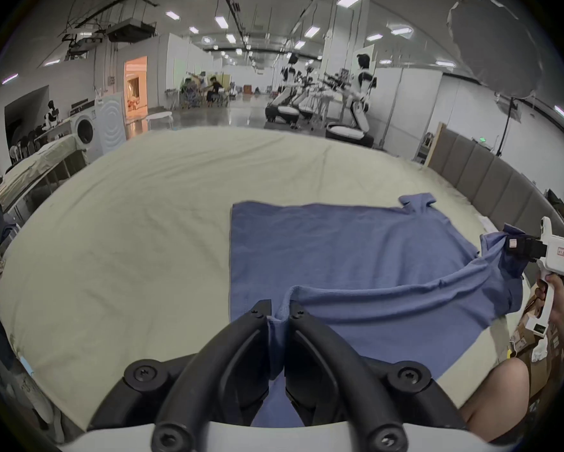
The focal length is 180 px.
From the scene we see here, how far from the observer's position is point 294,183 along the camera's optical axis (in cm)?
42.5

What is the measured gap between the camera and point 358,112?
215.1 cm

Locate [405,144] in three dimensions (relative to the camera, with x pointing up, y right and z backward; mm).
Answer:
(1375, 2100, -2431)

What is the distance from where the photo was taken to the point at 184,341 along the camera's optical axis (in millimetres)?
146

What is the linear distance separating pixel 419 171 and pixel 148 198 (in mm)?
1252

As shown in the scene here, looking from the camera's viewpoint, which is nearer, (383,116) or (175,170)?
(175,170)

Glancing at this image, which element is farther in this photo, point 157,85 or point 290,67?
point 157,85

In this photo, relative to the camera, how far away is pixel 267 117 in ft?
11.049

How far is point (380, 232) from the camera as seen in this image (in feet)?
1.073

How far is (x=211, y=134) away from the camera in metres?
0.716

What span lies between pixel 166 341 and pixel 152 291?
2.65 inches

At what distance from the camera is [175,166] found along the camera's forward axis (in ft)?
1.429

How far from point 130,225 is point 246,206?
0.733 feet

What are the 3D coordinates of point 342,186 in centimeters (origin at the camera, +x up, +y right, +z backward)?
(10.6, 16.1, -45.9)

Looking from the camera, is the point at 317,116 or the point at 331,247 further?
the point at 317,116

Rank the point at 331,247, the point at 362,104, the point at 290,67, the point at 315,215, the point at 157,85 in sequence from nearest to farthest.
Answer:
1. the point at 331,247
2. the point at 315,215
3. the point at 362,104
4. the point at 290,67
5. the point at 157,85

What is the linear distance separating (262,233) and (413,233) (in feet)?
1.097

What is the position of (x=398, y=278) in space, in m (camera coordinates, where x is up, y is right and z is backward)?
(-0.082, 0.181, -0.240)

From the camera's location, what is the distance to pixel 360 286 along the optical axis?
0.738 ft

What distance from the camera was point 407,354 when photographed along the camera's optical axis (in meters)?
0.134

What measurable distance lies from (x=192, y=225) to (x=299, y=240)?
17.5 centimetres

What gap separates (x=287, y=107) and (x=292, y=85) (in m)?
0.522

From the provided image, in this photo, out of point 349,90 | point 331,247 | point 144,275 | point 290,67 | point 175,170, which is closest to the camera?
point 144,275
